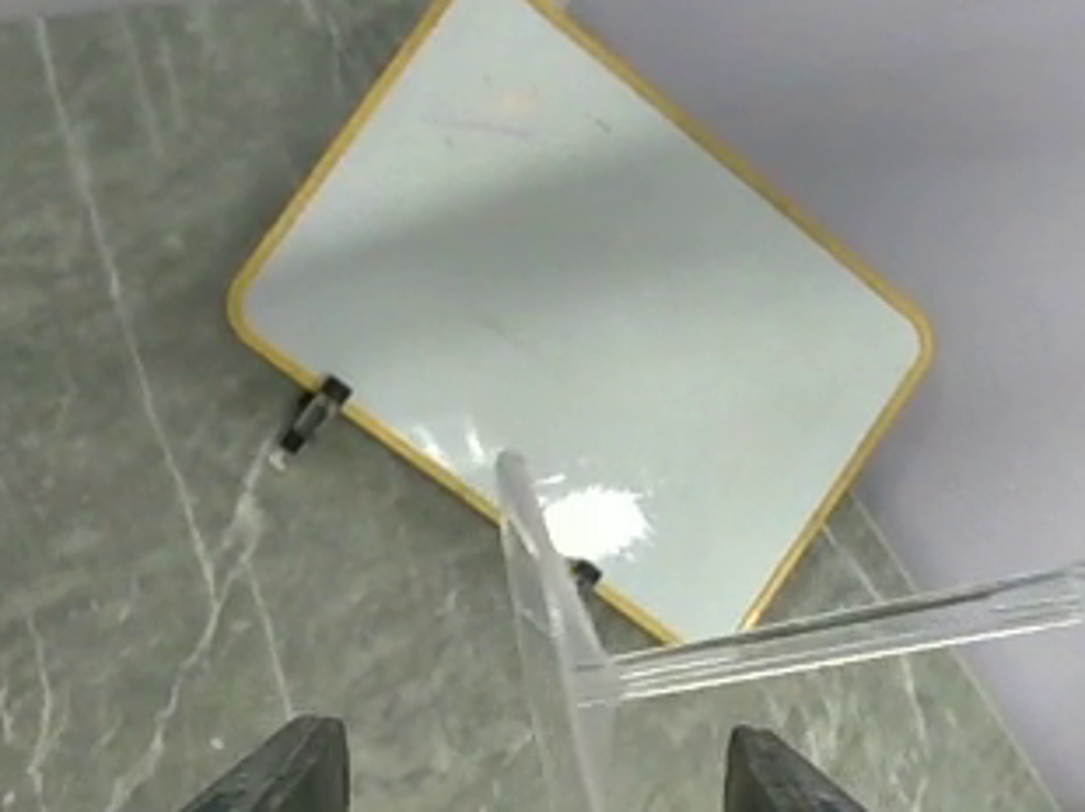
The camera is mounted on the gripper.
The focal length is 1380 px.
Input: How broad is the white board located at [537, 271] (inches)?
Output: That'd be about 8.1 in.
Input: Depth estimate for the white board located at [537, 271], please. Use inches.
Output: Looks like 25.4 in.
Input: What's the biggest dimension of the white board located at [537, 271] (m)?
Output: It's about 0.295 m long.
